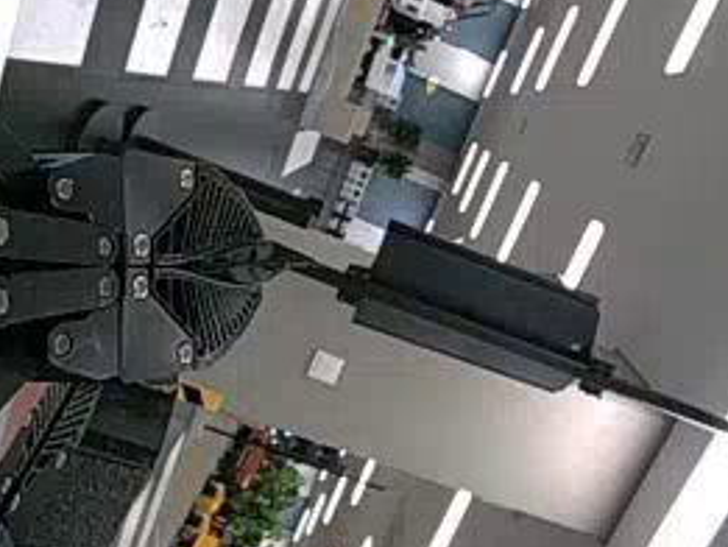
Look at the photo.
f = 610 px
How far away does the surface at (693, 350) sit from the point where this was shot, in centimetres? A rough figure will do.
253 centimetres
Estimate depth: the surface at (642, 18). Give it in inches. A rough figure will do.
189 inches
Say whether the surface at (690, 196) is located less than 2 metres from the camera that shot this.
no
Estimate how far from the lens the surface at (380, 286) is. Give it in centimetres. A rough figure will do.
168 centimetres
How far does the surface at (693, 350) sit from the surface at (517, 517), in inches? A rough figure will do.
70 inches
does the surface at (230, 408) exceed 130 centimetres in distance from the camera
yes
